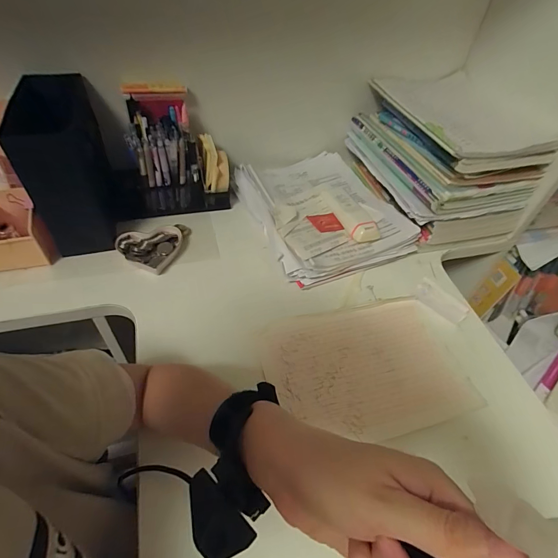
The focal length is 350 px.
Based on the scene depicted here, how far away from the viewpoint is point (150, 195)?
595 millimetres

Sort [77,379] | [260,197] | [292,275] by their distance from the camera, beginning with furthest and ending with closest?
[260,197]
[292,275]
[77,379]

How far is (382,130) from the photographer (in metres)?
0.68

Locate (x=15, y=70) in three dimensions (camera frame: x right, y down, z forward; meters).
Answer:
(-0.378, -0.300, 0.503)

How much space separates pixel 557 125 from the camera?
2.270 ft

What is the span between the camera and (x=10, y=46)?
18.42 inches

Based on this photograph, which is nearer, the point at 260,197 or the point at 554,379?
the point at 260,197

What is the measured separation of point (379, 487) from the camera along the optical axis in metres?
0.17

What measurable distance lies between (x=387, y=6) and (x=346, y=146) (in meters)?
0.25

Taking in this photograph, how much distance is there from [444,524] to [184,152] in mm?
563

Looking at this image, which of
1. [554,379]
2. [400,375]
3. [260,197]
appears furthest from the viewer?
[554,379]

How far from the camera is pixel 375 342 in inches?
19.68

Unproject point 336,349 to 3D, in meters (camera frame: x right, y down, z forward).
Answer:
(0.081, 0.098, 0.489)

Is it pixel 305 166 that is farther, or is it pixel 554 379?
pixel 554 379

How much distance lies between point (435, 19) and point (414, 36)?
0.07 m

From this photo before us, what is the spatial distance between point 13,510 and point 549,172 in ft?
2.59

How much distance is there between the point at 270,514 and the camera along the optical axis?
1.159 ft

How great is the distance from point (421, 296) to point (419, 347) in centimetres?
8.8

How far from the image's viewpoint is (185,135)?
559 millimetres

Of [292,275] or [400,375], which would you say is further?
[292,275]

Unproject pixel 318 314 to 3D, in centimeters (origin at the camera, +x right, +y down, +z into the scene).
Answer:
(5.9, 5.2, 52.3)

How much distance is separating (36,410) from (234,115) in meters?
0.78

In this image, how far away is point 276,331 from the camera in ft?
1.61
